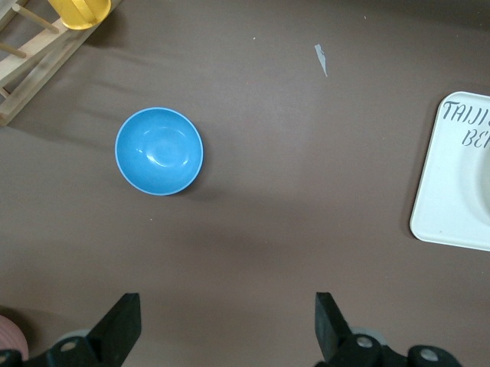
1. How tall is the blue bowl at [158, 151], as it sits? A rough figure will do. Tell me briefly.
Its top is 0.05 metres up.
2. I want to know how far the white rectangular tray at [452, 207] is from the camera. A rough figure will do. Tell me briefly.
I'd estimate 0.53 metres.
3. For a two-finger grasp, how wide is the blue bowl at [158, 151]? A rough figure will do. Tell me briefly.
Just about 0.14 metres.
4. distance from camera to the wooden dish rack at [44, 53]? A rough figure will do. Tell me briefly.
Roughly 0.43 metres from the viewpoint.
